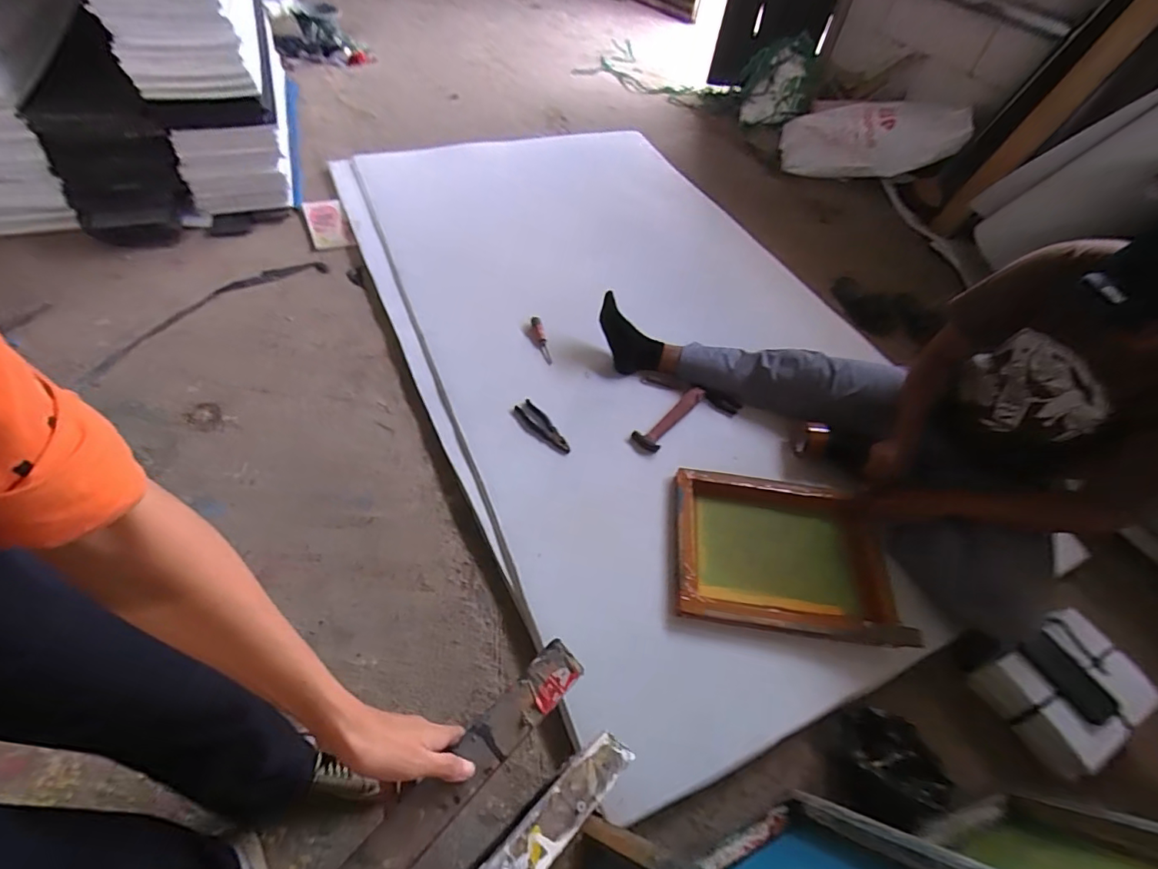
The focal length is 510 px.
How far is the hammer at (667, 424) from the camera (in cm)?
136.3
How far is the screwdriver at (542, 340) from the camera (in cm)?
149.3
